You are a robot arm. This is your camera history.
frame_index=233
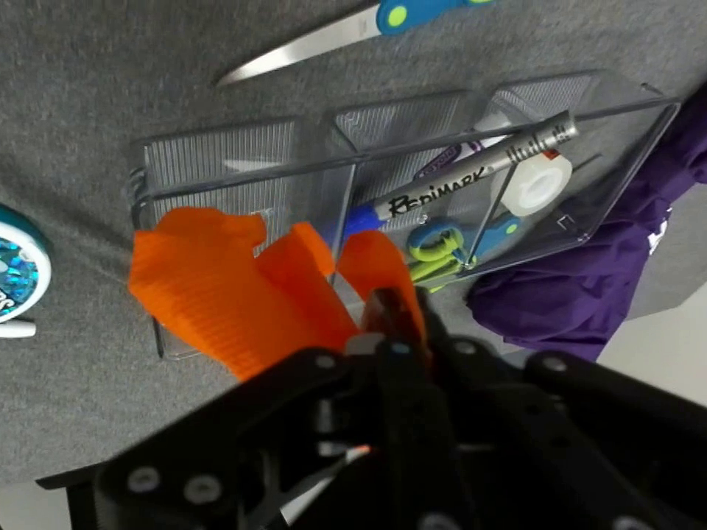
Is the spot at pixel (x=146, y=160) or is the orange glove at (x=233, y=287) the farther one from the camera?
The spot at pixel (x=146, y=160).
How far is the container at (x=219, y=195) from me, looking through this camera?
309 millimeters.
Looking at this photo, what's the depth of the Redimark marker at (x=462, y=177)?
317 millimeters.
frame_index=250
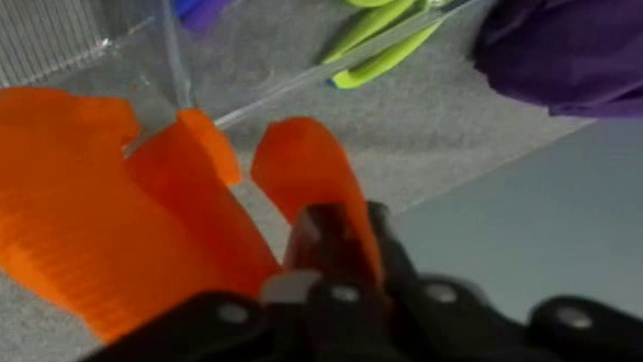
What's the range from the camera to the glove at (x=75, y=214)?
156 millimeters.
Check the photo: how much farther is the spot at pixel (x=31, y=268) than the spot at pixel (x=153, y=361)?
47 millimeters.
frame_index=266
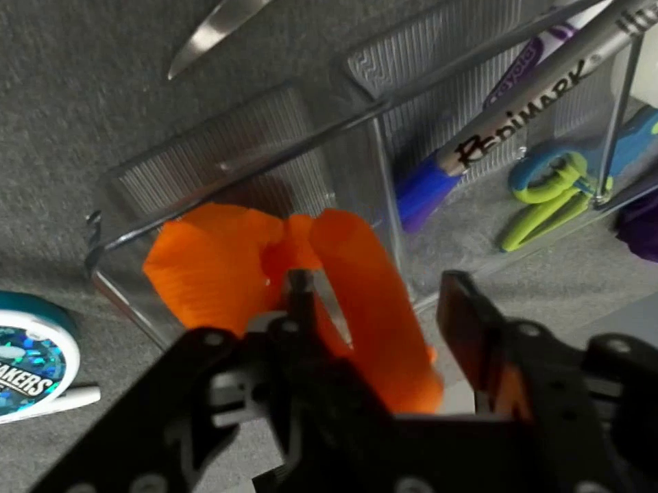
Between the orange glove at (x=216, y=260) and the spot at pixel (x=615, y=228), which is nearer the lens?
The orange glove at (x=216, y=260).
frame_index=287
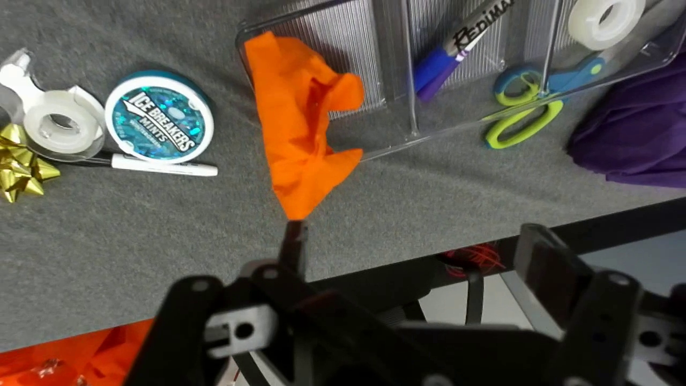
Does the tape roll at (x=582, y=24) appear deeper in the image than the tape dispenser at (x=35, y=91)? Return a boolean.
True
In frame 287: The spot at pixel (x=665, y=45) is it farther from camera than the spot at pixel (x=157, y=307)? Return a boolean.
False
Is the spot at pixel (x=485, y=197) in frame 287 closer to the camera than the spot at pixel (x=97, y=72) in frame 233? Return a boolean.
False
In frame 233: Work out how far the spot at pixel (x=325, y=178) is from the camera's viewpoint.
317 millimeters.
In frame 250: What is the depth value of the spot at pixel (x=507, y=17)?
460 millimeters.
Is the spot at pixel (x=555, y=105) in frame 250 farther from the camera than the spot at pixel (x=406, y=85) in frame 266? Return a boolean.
True
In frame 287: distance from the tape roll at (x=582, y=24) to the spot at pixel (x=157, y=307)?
540 millimeters.
